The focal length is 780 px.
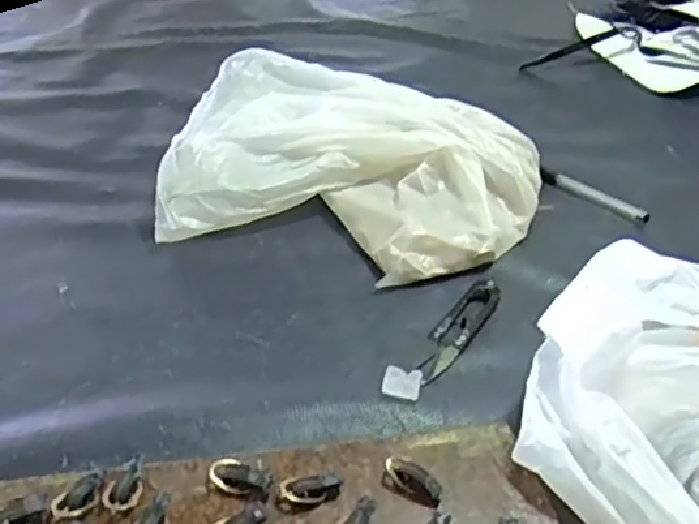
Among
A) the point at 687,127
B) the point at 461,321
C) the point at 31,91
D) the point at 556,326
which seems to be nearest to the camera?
the point at 556,326

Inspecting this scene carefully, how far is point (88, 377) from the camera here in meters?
0.408

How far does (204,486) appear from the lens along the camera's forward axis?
0.329m

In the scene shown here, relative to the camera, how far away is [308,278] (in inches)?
19.64

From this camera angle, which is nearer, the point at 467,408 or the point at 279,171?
the point at 467,408

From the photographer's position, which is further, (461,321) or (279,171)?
(279,171)

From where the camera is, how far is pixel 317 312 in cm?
46.8

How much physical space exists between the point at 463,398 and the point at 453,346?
1.65 inches

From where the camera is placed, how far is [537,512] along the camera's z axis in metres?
0.337

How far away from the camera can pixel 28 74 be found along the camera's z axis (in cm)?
73.3

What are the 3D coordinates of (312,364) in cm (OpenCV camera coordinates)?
(-2.0, 5.5, 42.4)

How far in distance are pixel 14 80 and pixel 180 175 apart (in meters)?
0.298

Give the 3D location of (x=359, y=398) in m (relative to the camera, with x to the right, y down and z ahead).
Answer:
(0.005, 0.070, 0.403)

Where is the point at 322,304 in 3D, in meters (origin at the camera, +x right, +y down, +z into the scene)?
(-0.016, 0.026, 0.475)

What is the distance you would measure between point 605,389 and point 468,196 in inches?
8.42

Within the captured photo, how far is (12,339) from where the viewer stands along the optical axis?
43.0 centimetres

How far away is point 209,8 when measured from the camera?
0.971 m

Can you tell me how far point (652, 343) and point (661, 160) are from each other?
0.389 metres

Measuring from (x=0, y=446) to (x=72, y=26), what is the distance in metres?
0.634

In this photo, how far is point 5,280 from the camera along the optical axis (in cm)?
47.0

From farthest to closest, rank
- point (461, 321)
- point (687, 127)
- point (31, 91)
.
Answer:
point (687, 127) > point (31, 91) > point (461, 321)

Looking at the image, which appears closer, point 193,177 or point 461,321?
point 461,321

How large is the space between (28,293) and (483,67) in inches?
21.49
